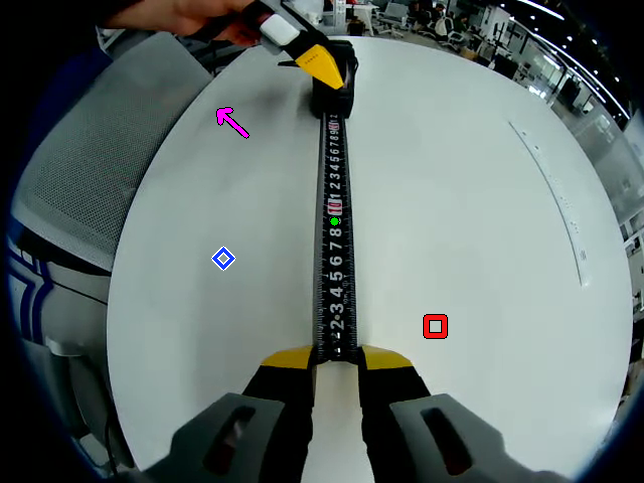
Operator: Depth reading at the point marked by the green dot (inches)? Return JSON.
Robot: {"value_in": 5.6}
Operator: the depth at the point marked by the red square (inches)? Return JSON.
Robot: {"value_in": 5.2}
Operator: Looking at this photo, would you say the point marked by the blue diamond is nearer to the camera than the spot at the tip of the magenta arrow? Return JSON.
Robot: {"value": true}
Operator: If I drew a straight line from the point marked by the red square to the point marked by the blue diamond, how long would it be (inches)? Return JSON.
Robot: {"value_in": 6.5}
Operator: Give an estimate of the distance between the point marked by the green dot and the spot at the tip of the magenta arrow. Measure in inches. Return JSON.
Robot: {"value_in": 10.2}
